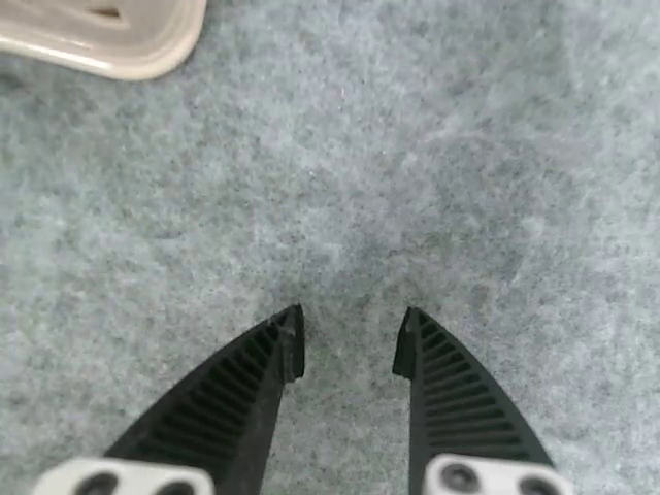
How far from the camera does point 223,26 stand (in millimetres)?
123

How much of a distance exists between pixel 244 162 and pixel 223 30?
0.034m

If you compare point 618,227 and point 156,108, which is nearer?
point 156,108

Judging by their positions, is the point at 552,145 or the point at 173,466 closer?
the point at 173,466

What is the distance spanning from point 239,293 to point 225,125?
0.045m

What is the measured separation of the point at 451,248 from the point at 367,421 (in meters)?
0.056

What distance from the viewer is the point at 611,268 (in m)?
0.147

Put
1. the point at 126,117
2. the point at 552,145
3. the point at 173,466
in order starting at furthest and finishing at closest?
1. the point at 552,145
2. the point at 126,117
3. the point at 173,466

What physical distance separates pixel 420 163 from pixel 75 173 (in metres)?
0.091

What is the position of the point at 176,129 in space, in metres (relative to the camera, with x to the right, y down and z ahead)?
(-0.039, -0.029, 0.122)

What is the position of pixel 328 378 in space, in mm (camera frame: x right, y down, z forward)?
(1, 39, 133)

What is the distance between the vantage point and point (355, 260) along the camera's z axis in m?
0.132

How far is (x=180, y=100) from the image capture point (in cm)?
12.2

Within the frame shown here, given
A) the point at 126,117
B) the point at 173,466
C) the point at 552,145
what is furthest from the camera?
the point at 552,145

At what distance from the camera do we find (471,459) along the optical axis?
0.080 metres

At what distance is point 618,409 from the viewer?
0.151 metres

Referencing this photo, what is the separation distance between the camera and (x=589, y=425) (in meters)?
0.149

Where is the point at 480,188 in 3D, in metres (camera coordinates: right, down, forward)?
(0.045, -0.016, 0.137)

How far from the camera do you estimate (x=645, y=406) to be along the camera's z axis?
0.502 feet

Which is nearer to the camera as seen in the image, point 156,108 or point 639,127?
point 156,108

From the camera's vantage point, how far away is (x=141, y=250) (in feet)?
0.403

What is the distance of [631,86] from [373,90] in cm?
8.1

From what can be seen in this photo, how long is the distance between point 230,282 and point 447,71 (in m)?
0.085
